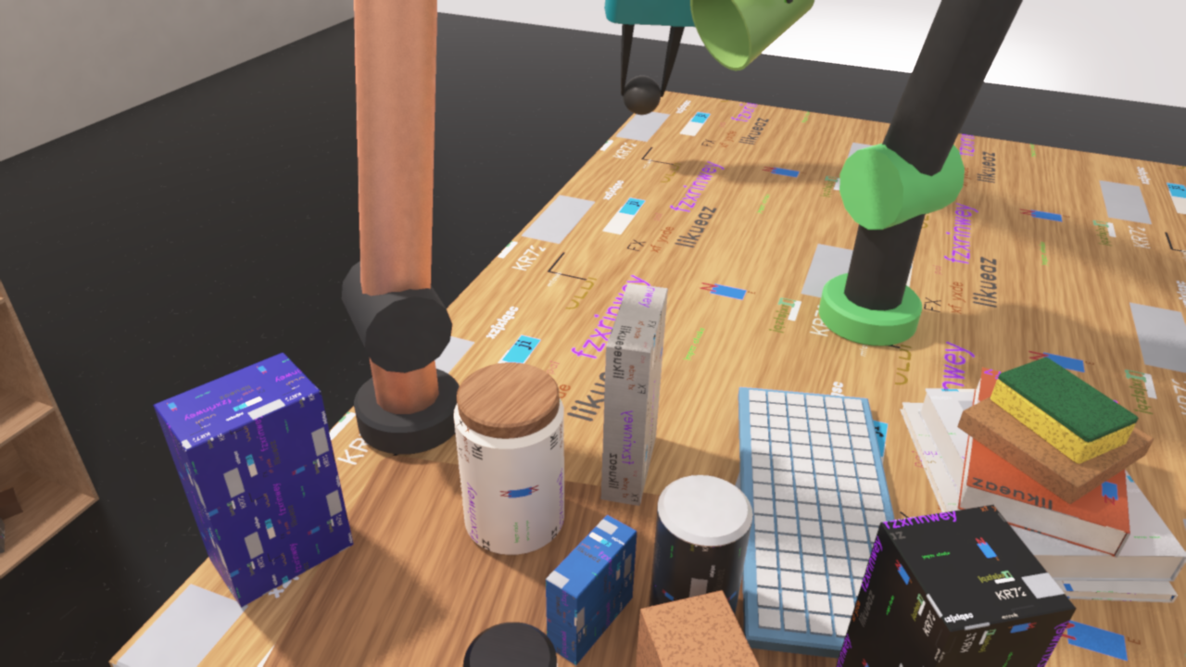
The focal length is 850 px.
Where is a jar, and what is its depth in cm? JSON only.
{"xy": [510, 457], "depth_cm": 63.7}
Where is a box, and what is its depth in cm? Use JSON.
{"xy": [590, 588], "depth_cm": 59.3}
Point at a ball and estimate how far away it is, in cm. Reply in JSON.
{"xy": [641, 94], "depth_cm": 123.5}
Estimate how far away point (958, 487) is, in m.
0.76
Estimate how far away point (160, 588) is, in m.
1.78
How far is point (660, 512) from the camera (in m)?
0.59
